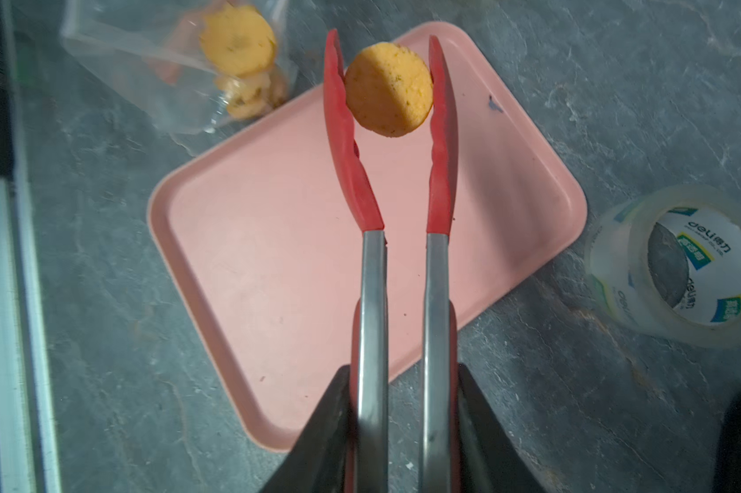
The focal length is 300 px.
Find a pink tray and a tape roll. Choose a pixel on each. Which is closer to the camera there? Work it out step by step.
Pink tray: at (255, 232), depth ≈ 24.3 cm
Tape roll: at (719, 314), depth ≈ 20.5 cm
Comparison: 20.5 < 24.3
Closer to the camera: tape roll
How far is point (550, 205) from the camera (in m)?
0.25
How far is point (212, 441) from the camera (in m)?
0.22
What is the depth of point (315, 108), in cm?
26.4
